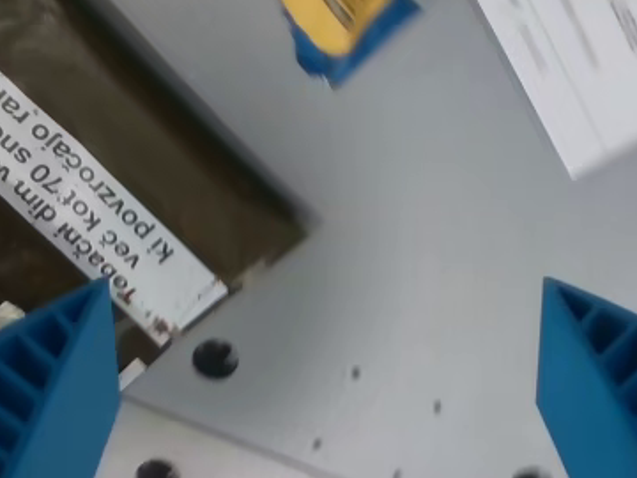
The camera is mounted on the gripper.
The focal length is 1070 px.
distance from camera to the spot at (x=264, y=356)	415 mm
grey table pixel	(x=469, y=298)
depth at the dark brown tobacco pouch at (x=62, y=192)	387 mm
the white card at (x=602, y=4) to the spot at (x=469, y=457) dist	184 mm
